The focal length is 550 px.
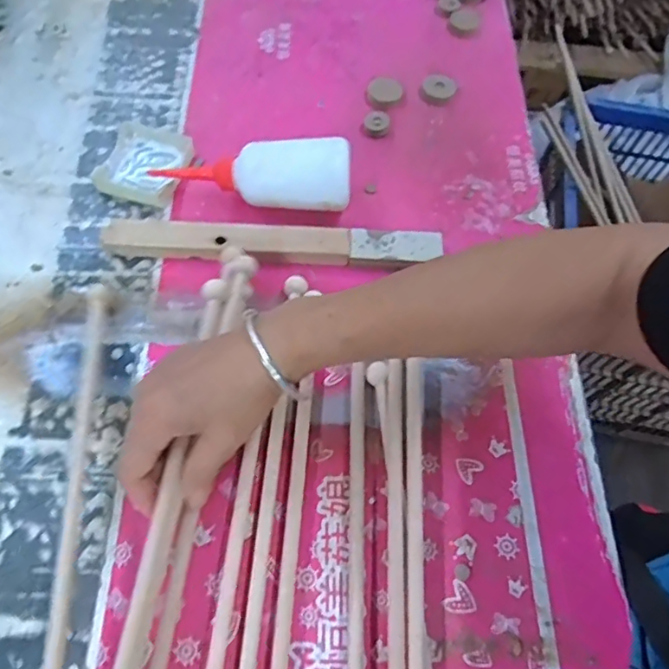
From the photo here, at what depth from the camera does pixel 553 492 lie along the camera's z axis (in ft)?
1.332

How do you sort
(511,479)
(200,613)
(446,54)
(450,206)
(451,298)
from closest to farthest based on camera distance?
(451,298) < (200,613) < (511,479) < (450,206) < (446,54)

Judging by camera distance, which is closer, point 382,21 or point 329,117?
point 329,117

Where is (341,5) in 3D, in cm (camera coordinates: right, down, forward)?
(0.8, -37.7, 62.7)

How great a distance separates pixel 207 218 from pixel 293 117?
0.474ft

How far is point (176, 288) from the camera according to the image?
47.4 cm

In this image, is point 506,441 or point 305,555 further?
point 506,441

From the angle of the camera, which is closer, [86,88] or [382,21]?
[86,88]

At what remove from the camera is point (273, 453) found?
1.336 ft

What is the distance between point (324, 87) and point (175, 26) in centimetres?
19.2

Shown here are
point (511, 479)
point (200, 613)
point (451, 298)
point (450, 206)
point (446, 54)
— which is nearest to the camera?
point (451, 298)

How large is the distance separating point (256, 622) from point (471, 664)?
142 mm

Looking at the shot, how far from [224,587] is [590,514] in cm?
26.5

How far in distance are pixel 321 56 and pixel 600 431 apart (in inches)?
35.43

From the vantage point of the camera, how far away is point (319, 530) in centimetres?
38.9

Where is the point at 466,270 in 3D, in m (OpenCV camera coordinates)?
(0.077, -0.037, 0.318)

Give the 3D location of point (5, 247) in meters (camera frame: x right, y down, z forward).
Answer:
(-0.287, -0.076, 0.477)

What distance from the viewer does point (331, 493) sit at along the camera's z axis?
0.399m

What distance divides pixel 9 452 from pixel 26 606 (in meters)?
0.109

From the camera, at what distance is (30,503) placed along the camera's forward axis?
390 mm

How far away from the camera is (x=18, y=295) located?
0.460m

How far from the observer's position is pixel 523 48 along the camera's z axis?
1412mm

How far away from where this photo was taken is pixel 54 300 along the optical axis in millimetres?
459
